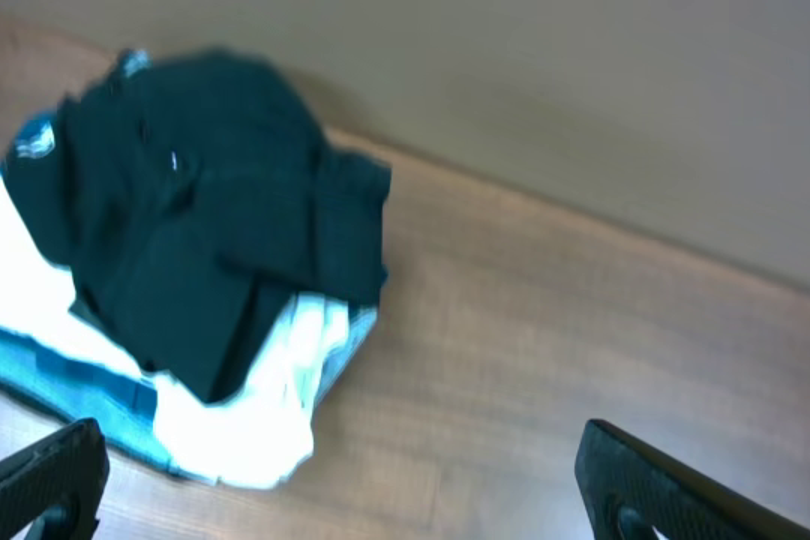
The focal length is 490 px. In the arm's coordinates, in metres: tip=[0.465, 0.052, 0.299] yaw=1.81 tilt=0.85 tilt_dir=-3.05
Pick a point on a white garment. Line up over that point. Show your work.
White garment: at (236, 441)
Going straight down, the gripper lands at: (284, 457)
Error right in the picture ~ -0.028 m
Error up in the picture ~ 0.007 m
Picture right, in the arm's axes = (cos(yaw), sin(yaw)) = (cos(1.81), sin(1.81)) = (-0.237, 0.972)
Picture up, in the arm's axes = (-sin(yaw), cos(yaw)) = (-0.972, -0.237)
Move = error right * picture right + error up * picture up = -0.028 * (-0.237, 0.972) + 0.007 * (-0.972, -0.237) = (0.000, -0.029) m
New position = tip + move = (0.465, 0.052) + (0.000, -0.029) = (0.465, 0.023) m
Length of the move = sqrt(0.000**2 + (-0.029)**2) = 0.029 m
Lined up already (within 0.02 m)? 0.029 >= 0.02, so no
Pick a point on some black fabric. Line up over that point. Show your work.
Black fabric: at (192, 197)
Going straight down, the gripper lands at: (284, 457)
Error right in the picture ~ -0.060 m
Error up in the picture ~ 0.128 m
Picture right, in the arm's axes = (cos(yaw), sin(yaw)) = (cos(1.81), sin(1.81)) = (-0.237, 0.972)
Picture up, in the arm's axes = (-sin(yaw), cos(yaw)) = (-0.972, -0.237)
Move = error right * picture right + error up * picture up = -0.060 * (-0.237, 0.972) + 0.128 * (-0.972, -0.237) = (-0.110, -0.089) m
New position = tip + move = (0.465, 0.052) + (-0.110, -0.089) = (0.355, -0.037) m
Length of the move = sqrt((-0.110)**2 + (-0.089)**2) = 0.141 m
Lined up already (within 0.02 m)? 0.141 >= 0.02, so no
